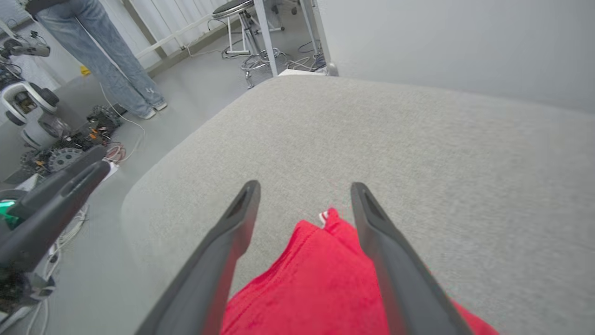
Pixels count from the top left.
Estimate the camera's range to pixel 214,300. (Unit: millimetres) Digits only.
61

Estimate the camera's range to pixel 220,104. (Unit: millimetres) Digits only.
1743

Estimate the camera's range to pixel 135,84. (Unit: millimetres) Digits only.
1876

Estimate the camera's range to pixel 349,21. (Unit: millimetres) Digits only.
642

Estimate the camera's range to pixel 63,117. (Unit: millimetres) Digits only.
1840

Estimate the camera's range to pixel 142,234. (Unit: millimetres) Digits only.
376

